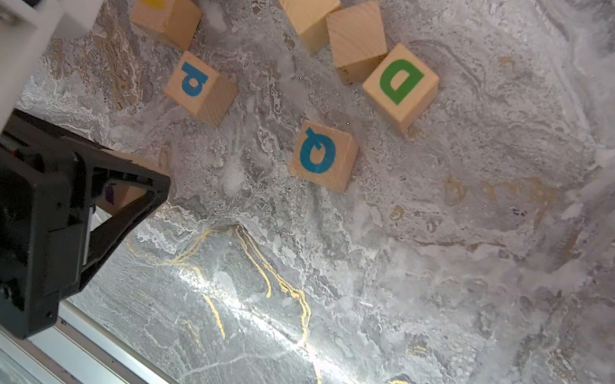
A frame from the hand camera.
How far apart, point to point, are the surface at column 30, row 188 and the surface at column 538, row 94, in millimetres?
Approx. 247 millimetres
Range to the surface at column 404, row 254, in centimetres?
Approx. 23.4 centimetres
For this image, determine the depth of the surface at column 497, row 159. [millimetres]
Approx. 226 millimetres
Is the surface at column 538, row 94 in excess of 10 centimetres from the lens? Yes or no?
Yes
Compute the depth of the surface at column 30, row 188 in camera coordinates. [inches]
Approx. 5.4 inches
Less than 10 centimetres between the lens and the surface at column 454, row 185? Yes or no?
No
